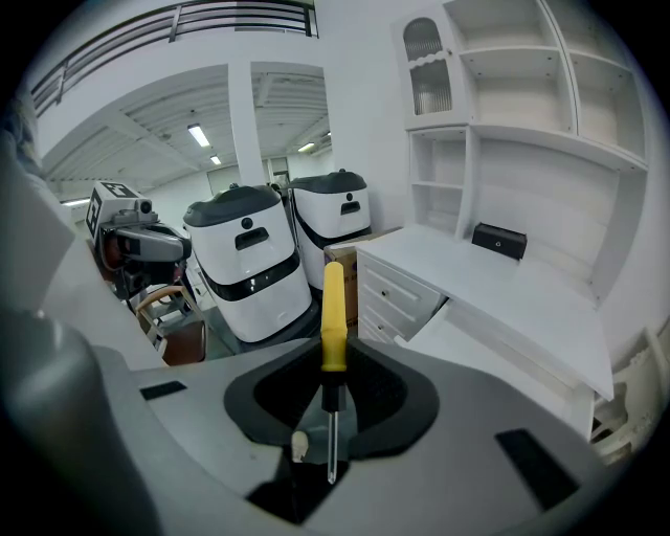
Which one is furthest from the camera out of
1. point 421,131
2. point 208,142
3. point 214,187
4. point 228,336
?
point 214,187

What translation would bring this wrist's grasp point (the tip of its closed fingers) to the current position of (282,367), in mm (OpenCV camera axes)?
(-18, -4, -42)

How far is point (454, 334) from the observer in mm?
371

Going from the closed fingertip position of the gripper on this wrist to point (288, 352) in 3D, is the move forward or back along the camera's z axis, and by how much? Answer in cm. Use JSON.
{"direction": "back", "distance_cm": 2.4}

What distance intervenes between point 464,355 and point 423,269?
274 millimetres

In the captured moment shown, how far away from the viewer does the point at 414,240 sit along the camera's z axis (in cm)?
65.2

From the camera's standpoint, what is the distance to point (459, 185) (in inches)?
19.48

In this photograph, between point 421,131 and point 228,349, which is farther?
point 228,349

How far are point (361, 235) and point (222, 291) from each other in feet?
3.017

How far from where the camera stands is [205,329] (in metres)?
0.730

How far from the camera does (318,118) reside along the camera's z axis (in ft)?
9.026

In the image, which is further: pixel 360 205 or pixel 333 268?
pixel 360 205

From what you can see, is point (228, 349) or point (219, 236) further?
point (228, 349)

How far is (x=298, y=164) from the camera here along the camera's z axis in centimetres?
392.1

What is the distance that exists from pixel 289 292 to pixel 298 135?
4.569m

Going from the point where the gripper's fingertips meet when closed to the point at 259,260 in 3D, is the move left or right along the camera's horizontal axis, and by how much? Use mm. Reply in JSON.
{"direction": "left", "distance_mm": 360}

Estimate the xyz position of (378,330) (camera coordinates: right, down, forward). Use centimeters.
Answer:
(20.6, 32.2, 72.7)

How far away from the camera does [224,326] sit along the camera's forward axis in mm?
1238

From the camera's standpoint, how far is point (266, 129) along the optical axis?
9.114 ft

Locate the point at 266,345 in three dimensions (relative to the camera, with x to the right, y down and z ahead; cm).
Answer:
(-41.3, 48.2, 83.0)

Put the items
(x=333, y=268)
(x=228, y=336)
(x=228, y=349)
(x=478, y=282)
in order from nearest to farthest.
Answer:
1. (x=333, y=268)
2. (x=478, y=282)
3. (x=228, y=349)
4. (x=228, y=336)

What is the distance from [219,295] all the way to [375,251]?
755 mm

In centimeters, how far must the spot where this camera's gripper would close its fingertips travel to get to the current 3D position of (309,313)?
99.3

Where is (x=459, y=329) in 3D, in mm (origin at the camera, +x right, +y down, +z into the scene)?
(364, 192, 380)

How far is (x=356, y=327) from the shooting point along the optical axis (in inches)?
43.74

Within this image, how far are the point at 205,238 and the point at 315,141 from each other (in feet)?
14.103

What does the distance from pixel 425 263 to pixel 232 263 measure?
0.767 meters
